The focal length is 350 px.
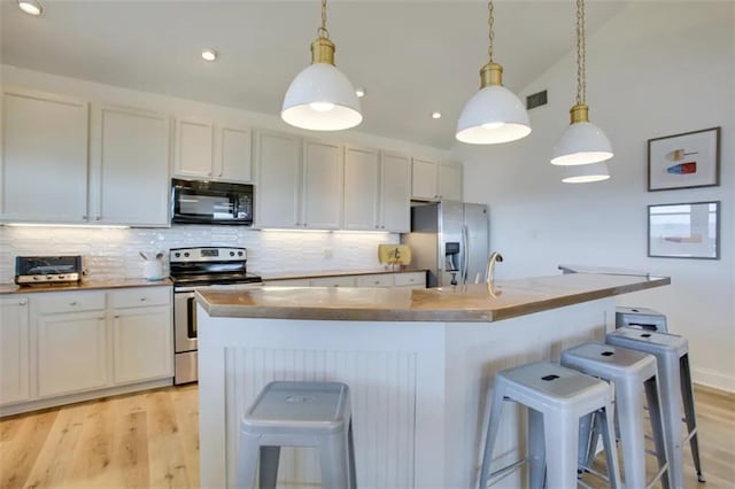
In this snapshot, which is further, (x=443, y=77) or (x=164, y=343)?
(x=443, y=77)

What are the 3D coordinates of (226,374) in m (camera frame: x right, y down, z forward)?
(-0.55, 0.51, 1.39)

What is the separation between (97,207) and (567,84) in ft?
15.9

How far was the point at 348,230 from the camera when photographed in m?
4.22

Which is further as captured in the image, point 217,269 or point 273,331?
point 217,269

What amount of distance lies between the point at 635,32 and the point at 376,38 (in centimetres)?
256

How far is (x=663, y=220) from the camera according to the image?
328cm

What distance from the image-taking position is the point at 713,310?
3055mm

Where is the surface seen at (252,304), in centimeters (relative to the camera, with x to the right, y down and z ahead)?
(-40, 21, 123)

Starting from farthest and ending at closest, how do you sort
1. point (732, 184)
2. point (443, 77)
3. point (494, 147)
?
point (494, 147) → point (443, 77) → point (732, 184)

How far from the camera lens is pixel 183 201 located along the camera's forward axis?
3221mm

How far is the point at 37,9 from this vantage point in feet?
7.77

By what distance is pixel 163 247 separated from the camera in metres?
3.40

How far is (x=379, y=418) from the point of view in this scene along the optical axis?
1.37 m

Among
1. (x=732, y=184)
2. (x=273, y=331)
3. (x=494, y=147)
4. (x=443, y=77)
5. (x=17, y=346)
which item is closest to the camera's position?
(x=273, y=331)

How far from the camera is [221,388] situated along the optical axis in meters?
1.39

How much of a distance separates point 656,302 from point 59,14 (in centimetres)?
545

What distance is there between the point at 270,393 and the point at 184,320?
2187mm

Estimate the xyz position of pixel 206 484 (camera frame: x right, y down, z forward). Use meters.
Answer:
(-0.66, 0.98, 1.44)

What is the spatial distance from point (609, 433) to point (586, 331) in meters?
0.75

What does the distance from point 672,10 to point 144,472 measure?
5.37 m

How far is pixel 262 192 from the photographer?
363cm
